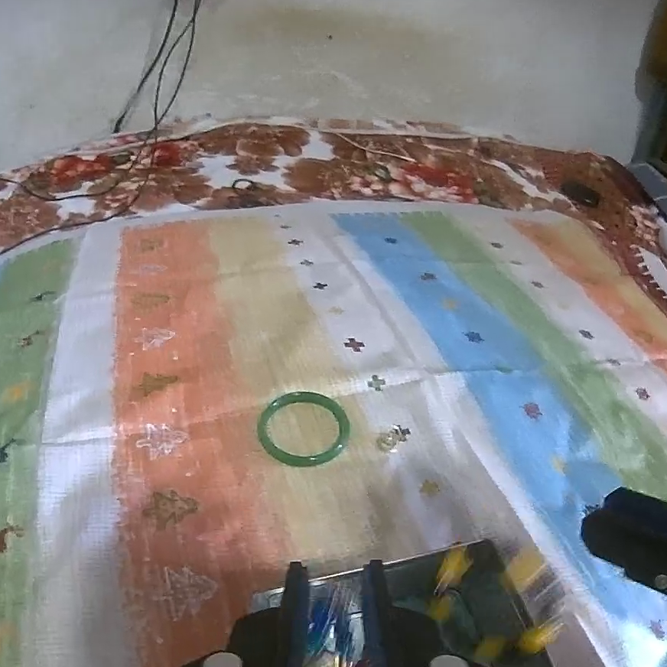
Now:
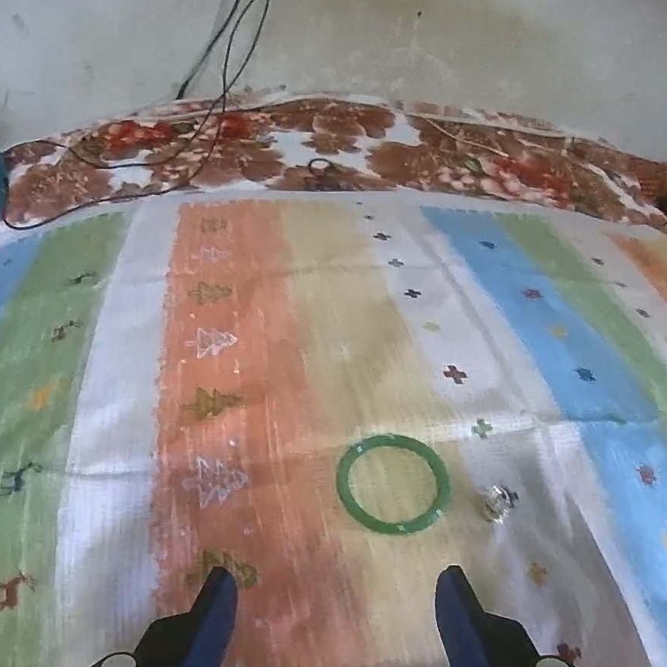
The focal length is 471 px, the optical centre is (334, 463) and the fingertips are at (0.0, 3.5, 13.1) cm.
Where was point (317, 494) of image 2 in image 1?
[243, 442]
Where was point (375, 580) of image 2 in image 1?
[292, 500]
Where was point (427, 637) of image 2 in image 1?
[338, 540]
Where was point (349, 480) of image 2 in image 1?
[268, 430]
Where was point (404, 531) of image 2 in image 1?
[314, 463]
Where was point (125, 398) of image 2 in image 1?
[86, 385]
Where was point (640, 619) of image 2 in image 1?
[531, 523]
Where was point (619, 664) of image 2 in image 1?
[511, 556]
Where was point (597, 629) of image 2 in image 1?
[488, 530]
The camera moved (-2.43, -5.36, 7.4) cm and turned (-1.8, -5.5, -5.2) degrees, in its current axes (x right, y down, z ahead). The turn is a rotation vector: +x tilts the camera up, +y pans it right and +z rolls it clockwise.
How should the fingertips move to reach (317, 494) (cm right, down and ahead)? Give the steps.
In image 1: (243, 442)
Lens distortion: small
With the camera's turn undone = (243, 442) rotated by (1.8, 5.5, 5.2) degrees = (292, 422)
Shift in y = 422 − 494 = -72 px
Pixels from centre = 422 − 463 = -41 px
Depth = (focal length × move down − pixels from centre × move ahead) / shift = (471 × (-5.36) − (-41) × 7.4) / (-72) = (-2524.56 − (-303.4)) / (-72) = -2221.16 / (-72) = 30.8 cm
Right of the camera = (x − centre x) × depth / focal length = (317 − 334) × 30.8 / 471 = -1.1 cm
Down from the camera = (y − centre y) × depth / focal length = (494 − 463) × 30.8 / 471 = 2.0 cm
Offset = (right, down, depth) − fingertips = (-1.1, 2.0, 30.8) − (0.0, 3.5, 13.1) = (-1.1, -1.5, 17.7) cm
Would closing now pinch that exact spot? no
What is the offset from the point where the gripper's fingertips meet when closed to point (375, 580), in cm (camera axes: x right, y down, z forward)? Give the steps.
In image 1: (292, 500)
Lens distortion: small
With the camera's turn undone = (292, 500) rotated by (1.8, 5.5, 5.2) degrees = (335, 483)
Shift in y = 483 − 580 = -97 px
Pixels from centre = 483 − 463 = 20 px
Depth = (focal length × move down − pixels from centre × move ahead) / shift = (471 × (-5.36) − 20 × 7.4) / (-97) = (-2524.56 − 148) / (-97) = -2672.56 / (-97) = 27.6 cm
Right of the camera ≈ 2.5 cm
Down from the camera ≈ 7.0 cm
Offset = (right, down, depth) − fingertips = (2.5, 7.0, 27.6) − (0.0, 3.5, 13.1) = (2.5, 3.5, 14.5) cm
Would closing now pinch that exact spot? no
